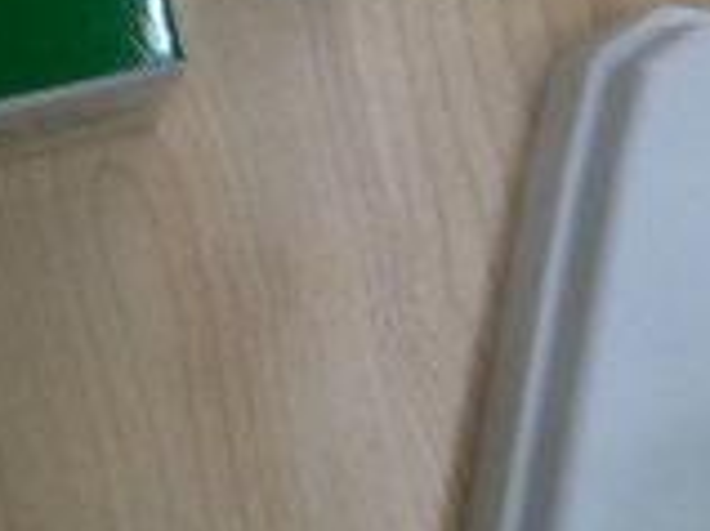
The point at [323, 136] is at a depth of 8 inches.
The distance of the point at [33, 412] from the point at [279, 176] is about 3 inches.
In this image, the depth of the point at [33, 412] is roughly 7 inches.
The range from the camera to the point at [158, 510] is 8 inches.
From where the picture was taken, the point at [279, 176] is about 8 inches away.
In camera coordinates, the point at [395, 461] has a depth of 8 inches.
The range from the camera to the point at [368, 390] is 8 inches.
